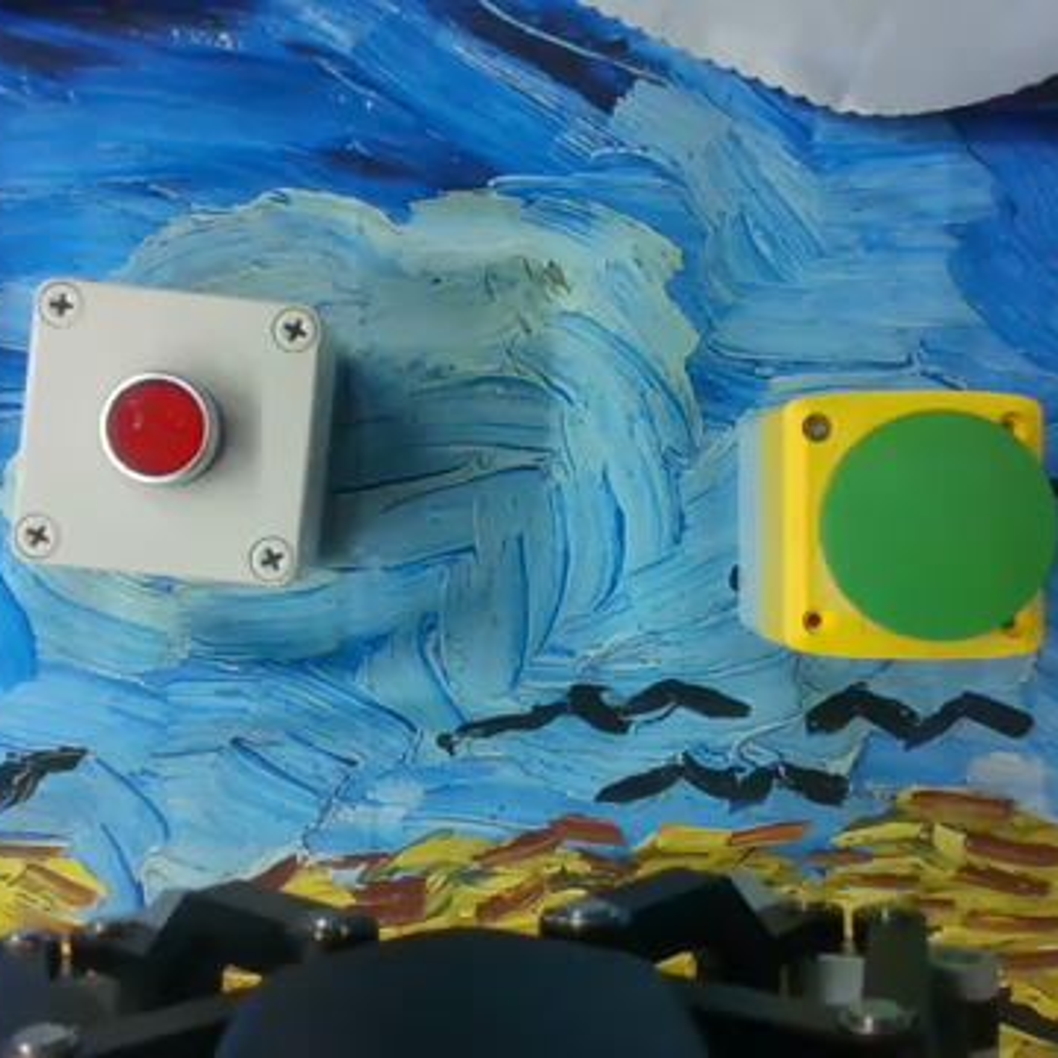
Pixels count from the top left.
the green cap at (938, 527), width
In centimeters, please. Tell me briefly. For the green cap at (938, 527), the width is 6.0 cm.
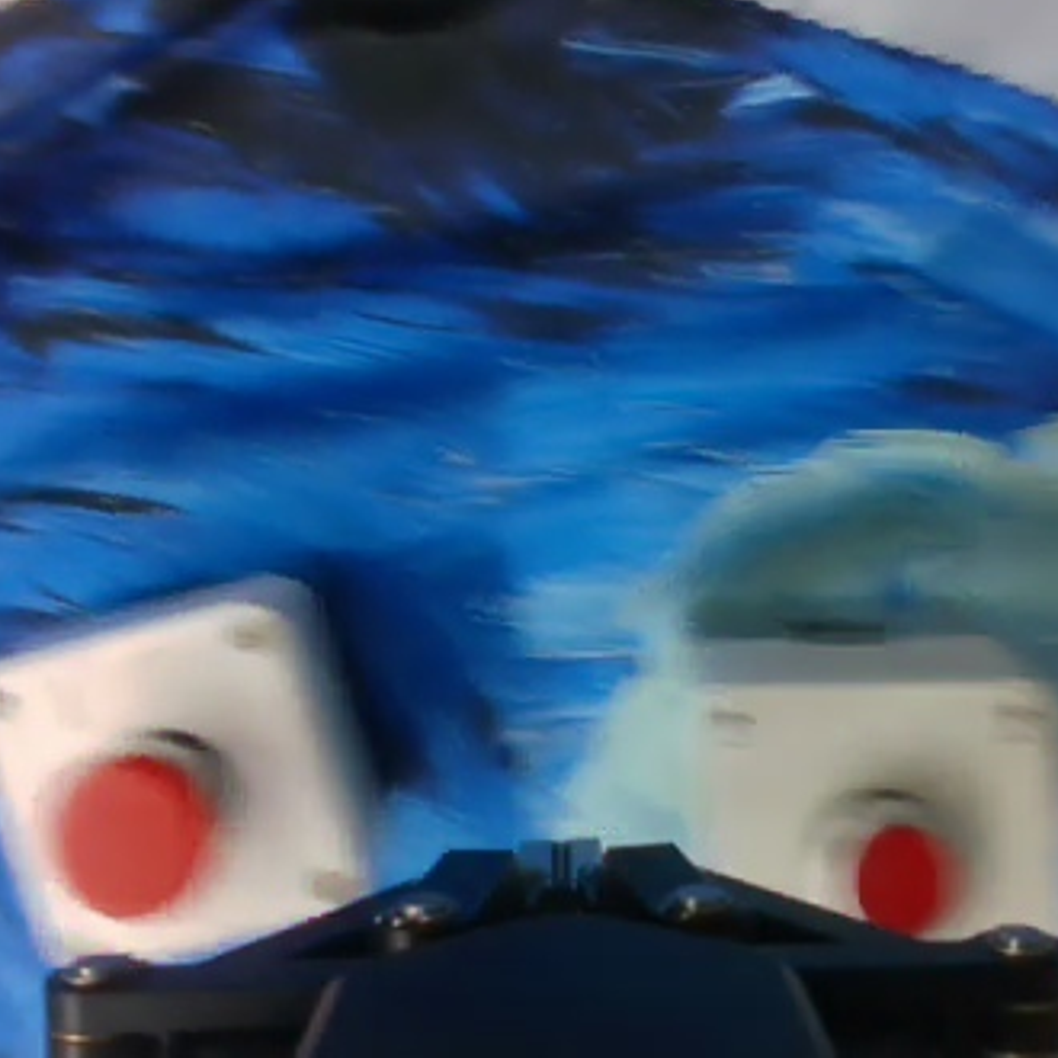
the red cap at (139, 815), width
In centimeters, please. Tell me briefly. For the red cap at (139, 815), the width is 3.0 cm.
